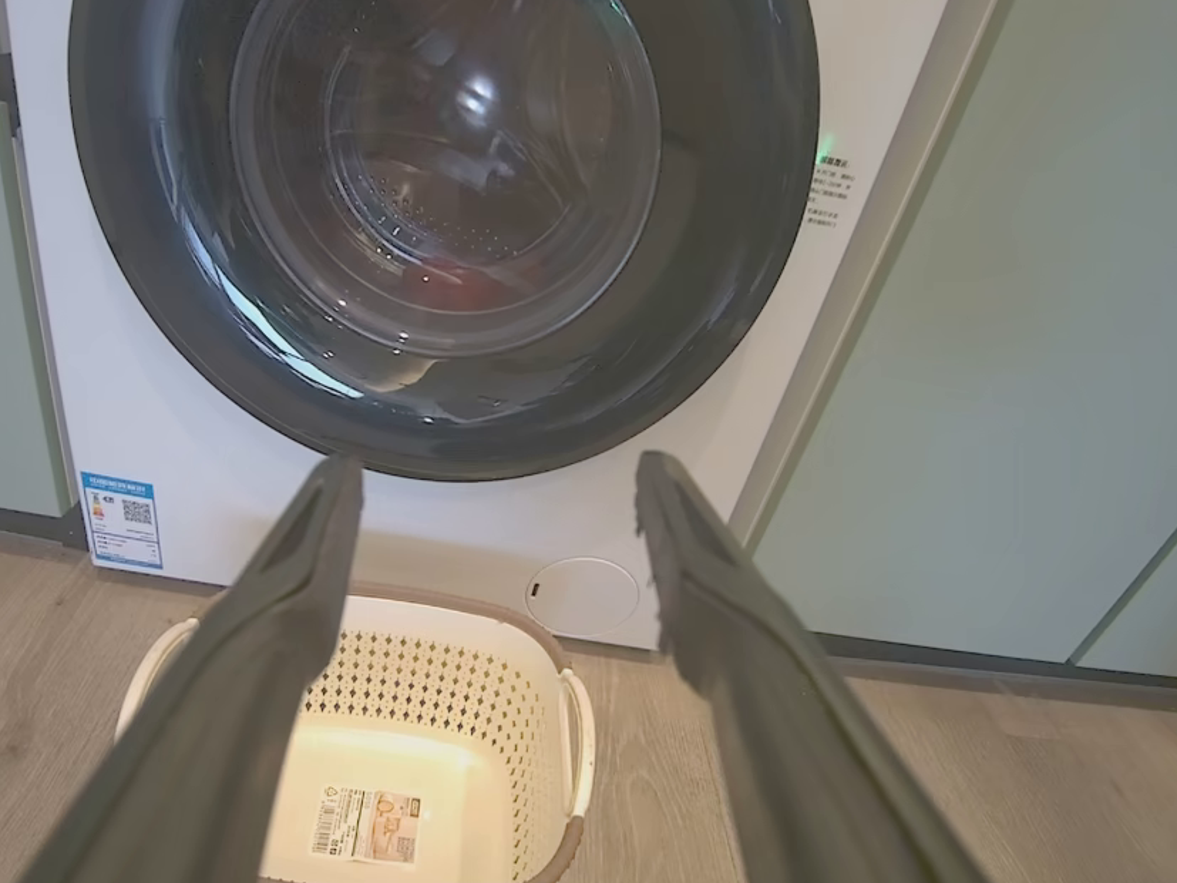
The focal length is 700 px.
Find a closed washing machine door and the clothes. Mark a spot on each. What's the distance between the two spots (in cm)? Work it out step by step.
Closed washing machine door: pixel (446, 168), depth ≈ 52.6 cm
Clothes: pixel (458, 279), depth ≈ 56.3 cm
Difference across the image ≈ 7.8 cm
Depth difference = 56.3 - 52.6 = 3.7 cm
Straight-line distance = sqrt(difference across the image^2 + depth difference^2) = sqrt(7.8^2 + 3.7^2) = 8.6 cm
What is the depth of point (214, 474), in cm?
64.7
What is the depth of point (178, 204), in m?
0.51
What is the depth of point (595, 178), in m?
0.51
